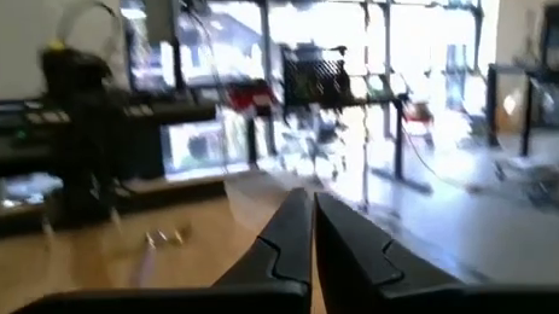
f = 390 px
<question>Which is nearest the camera out of point (x=476, y=97) and point (x=232, y=131)? Return JSON.</question>
<answer>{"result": "point (x=232, y=131)"}</answer>
<question>In terms of distance from the camera, by what margin does point (x=542, y=67) exceed point (x=143, y=256)? (Unit: m) Return JSON.</question>
<answer>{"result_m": 2.19}</answer>
<question>Tell me how far into the scene point (x=473, y=0) sits, measured from the camera. (Unit: m) Return JSON.</question>
<answer>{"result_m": 4.65}</answer>
